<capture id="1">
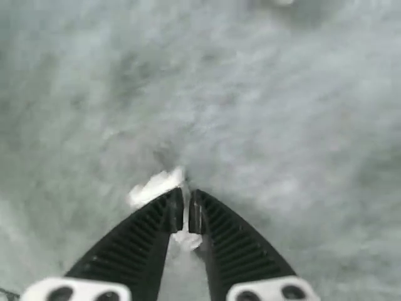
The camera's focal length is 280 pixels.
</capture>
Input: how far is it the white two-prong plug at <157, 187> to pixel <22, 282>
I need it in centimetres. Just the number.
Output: 13.9
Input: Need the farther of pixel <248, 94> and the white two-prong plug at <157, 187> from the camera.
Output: white two-prong plug at <157, 187>
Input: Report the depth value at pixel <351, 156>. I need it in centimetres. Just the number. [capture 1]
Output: 10.5
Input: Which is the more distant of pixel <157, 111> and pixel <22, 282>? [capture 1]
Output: pixel <22, 282>
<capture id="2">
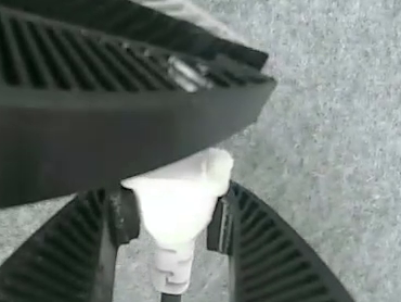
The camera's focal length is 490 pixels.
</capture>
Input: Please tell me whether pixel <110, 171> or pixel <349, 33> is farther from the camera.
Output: pixel <349, 33>
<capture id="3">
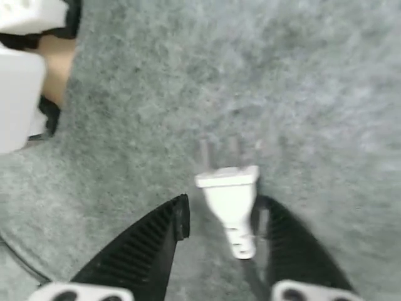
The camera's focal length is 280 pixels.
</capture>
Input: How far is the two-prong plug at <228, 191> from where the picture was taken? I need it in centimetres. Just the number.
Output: 12.0
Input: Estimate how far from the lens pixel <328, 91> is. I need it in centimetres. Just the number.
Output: 10.6
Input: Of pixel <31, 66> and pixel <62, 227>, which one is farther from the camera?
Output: pixel <62, 227>
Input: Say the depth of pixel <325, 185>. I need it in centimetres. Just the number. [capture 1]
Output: 11.2
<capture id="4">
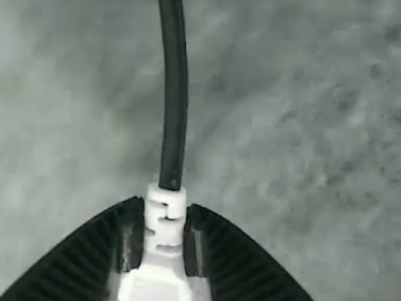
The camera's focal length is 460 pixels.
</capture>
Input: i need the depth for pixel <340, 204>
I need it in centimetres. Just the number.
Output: 16.2
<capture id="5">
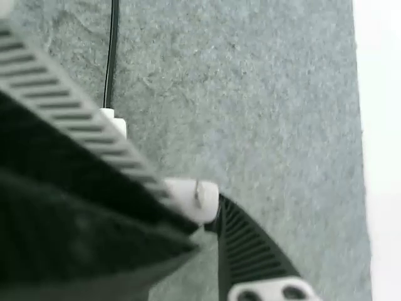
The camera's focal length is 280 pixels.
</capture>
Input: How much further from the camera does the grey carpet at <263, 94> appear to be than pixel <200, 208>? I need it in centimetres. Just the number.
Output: 21.1
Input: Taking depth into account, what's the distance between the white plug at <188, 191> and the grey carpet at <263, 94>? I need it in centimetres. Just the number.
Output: 23.7
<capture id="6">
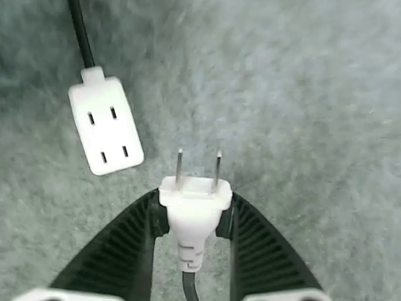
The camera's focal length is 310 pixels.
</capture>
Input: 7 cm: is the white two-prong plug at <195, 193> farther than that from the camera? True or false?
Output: true
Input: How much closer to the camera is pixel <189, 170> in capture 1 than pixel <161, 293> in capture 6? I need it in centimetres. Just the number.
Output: 9.2
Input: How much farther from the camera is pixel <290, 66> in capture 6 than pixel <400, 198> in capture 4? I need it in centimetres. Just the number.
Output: 4.4
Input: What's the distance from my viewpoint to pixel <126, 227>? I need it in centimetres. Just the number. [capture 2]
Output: 11.5
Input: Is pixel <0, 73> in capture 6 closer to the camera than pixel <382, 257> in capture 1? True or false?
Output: false
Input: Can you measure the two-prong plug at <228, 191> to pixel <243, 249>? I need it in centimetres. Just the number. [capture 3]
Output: 3.0
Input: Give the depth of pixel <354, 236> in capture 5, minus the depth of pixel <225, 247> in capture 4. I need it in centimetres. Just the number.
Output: 30.0
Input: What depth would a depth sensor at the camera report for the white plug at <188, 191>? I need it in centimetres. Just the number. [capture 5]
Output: 10.7
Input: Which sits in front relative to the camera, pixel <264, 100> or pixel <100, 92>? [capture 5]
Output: pixel <100, 92>
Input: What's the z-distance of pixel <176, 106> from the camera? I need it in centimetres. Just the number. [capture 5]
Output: 26.6
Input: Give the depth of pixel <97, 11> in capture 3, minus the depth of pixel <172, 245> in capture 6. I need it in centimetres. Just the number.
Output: -9.1
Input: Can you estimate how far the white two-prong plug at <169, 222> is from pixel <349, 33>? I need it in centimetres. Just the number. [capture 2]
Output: 22.8
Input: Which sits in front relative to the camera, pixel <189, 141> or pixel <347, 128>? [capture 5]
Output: pixel <189, 141>
